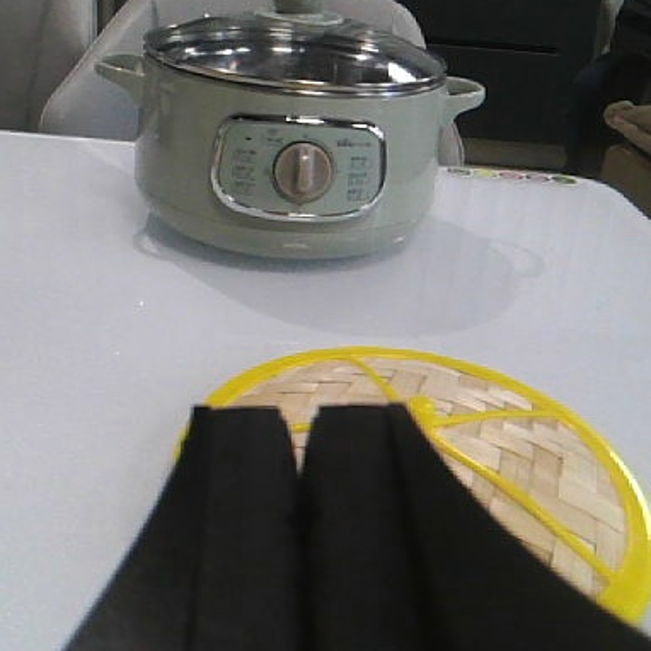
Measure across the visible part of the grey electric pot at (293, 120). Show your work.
Actual size ≈ 25.0 cm
Opposite edges: (145, 36), (420, 217)
Apparent size = √((420 − 145)² + (217 − 36)²) = 329 px
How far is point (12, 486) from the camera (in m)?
0.39
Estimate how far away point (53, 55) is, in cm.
139.4
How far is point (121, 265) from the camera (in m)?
0.61
